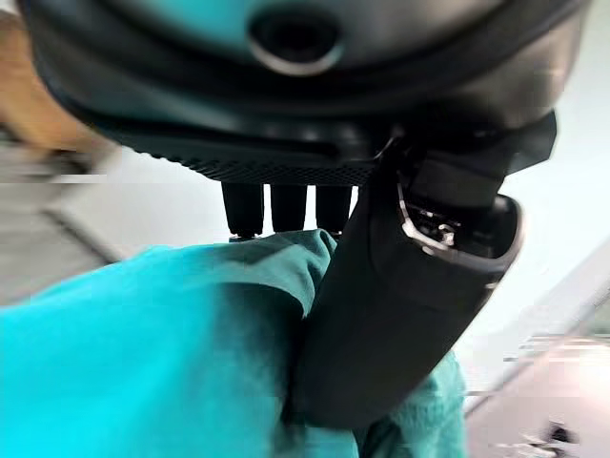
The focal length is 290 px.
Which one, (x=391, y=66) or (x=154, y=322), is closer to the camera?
(x=391, y=66)

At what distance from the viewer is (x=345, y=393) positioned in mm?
73

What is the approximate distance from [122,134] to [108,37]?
1.8cm

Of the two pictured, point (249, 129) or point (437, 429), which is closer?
point (249, 129)

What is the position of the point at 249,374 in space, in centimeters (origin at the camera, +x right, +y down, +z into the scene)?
(-1.8, 3.4, 7.3)

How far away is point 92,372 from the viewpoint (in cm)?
6.6

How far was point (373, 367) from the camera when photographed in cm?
6.8

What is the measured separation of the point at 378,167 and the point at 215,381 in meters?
0.063

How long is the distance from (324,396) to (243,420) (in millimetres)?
20

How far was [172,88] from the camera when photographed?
4.7cm

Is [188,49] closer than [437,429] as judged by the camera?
Yes

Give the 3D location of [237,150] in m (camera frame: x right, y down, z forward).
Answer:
(-0.017, -0.019, 0.062)

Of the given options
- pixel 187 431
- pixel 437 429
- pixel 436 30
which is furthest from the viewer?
pixel 437 429

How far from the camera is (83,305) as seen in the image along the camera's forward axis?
0.078m

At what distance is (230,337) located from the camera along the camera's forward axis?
75 mm

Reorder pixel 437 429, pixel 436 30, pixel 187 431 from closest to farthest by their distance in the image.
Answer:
pixel 436 30
pixel 187 431
pixel 437 429

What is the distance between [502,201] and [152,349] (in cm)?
8.7

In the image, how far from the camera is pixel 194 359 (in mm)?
71

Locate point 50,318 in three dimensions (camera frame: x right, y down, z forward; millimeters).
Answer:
(-69, 20, 73)

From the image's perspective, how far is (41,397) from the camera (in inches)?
2.40

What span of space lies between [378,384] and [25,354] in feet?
0.273

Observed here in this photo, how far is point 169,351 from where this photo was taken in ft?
0.232

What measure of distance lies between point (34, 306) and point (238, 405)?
0.199 ft
